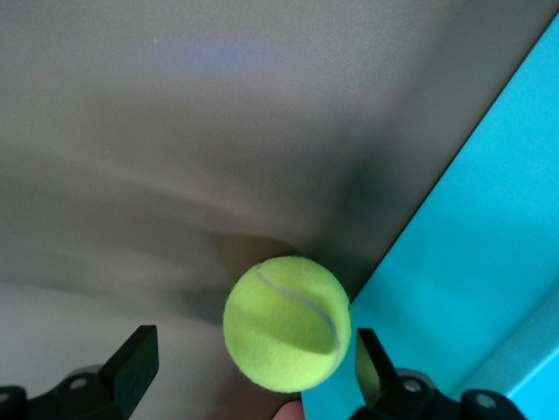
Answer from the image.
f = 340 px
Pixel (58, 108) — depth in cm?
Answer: 13.3 centimetres.
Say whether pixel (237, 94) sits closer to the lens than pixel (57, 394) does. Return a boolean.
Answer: False
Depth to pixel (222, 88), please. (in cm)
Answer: 14.5 centimetres.
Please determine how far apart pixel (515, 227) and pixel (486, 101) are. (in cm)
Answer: 7.5 centimetres.
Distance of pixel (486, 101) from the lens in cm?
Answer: 17.9 centimetres.
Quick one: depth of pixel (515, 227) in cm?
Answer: 14.3 centimetres.
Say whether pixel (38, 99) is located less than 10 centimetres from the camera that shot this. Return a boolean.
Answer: False
